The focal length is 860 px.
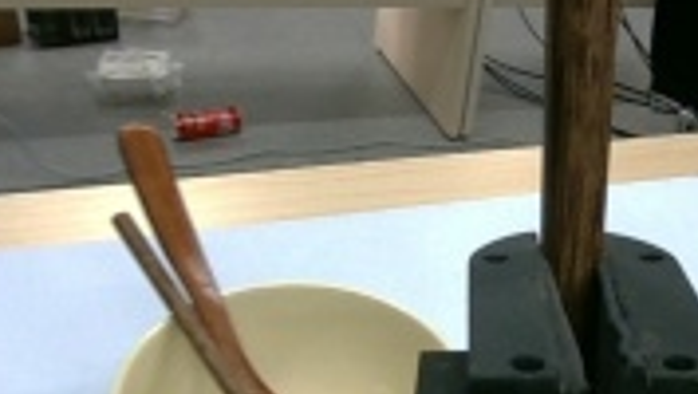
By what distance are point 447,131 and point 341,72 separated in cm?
40.3

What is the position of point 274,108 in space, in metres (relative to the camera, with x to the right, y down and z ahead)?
(-0.169, -0.211, 2.134)

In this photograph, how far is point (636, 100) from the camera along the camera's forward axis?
2323 millimetres

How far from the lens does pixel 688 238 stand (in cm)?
51.9

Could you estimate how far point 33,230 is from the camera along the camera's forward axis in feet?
1.729

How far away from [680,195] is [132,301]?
1.175ft

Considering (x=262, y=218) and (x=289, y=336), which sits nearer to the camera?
(x=289, y=336)

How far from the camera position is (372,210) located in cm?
52.5

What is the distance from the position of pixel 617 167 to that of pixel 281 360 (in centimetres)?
37.7

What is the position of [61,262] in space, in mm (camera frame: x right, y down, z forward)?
(-144, 34, 467)

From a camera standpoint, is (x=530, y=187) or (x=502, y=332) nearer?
(x=502, y=332)

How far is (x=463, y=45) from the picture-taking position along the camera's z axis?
196.1 cm

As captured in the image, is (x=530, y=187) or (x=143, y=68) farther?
(x=143, y=68)

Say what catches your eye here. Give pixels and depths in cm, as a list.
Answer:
- wooden spoon (207,305): 33.1 cm
- upright brown chopstick (581,25): 8.8 cm

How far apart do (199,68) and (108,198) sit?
1.787m

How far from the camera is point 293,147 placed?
6.483 ft

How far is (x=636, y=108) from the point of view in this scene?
2.284 meters

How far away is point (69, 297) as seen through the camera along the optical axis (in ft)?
1.455
